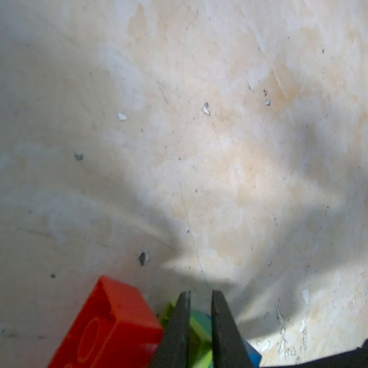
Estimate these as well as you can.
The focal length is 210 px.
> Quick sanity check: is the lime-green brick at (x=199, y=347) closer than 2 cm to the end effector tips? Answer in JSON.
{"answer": false}
